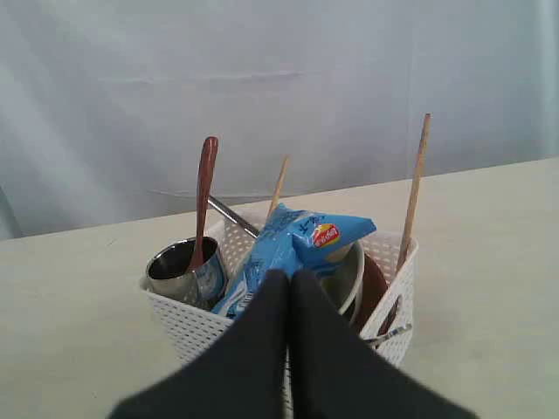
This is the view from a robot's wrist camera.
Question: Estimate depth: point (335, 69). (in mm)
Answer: 879 mm

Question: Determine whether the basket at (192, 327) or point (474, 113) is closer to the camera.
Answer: the basket at (192, 327)

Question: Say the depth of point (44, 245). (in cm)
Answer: 70.9 cm

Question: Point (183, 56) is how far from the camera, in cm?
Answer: 88.3 cm

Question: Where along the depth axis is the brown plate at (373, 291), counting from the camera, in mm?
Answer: 357 mm

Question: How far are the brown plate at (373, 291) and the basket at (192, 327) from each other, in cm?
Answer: 15.3 cm

